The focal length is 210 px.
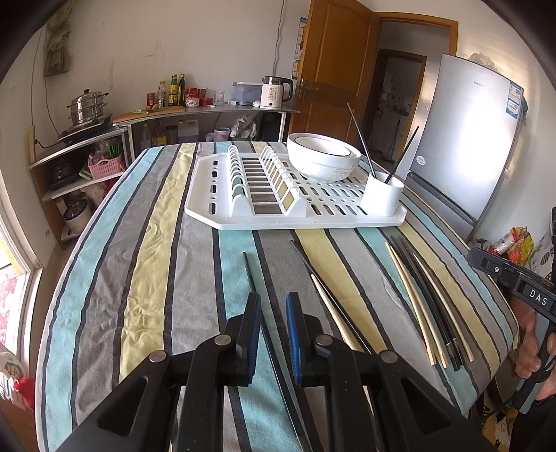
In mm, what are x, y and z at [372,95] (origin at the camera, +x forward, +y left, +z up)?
(2434, -1480, 2265)

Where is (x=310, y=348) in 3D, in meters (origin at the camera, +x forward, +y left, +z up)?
(0.075, -0.014, -0.040)

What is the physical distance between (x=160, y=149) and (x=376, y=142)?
12.185ft

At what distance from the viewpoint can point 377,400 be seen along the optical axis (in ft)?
0.160

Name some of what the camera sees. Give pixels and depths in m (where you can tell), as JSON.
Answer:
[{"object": "single black chopstick", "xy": [248, 271], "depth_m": 0.230}, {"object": "grey fridge", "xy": [462, 146]}]

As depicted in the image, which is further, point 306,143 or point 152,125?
point 152,125

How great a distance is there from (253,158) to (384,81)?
3.691 m

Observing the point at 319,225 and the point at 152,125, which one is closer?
the point at 319,225

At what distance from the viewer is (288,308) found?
4.22 inches

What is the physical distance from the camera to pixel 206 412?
0.147 feet

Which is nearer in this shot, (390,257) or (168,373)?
(168,373)

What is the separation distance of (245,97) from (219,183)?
4.345 feet

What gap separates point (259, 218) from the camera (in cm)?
28.4

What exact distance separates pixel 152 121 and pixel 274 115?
0.909 meters

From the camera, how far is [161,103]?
3.712 feet

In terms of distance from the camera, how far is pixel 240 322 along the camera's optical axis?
0.095 metres

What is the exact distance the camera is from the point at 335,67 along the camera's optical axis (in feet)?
3.972

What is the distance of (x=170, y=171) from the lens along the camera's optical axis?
399 mm
